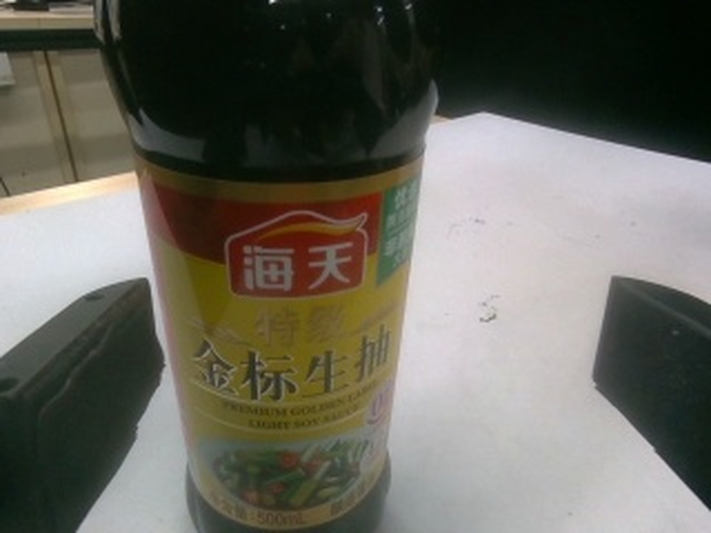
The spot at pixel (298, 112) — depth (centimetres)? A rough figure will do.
8 centimetres
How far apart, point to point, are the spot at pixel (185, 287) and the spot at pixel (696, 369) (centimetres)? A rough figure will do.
8 centimetres
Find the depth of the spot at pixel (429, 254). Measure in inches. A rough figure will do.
13 inches
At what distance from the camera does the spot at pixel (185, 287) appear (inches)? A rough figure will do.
3 inches
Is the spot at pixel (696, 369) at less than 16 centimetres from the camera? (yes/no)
yes
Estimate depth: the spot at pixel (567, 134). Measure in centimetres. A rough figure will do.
63 centimetres
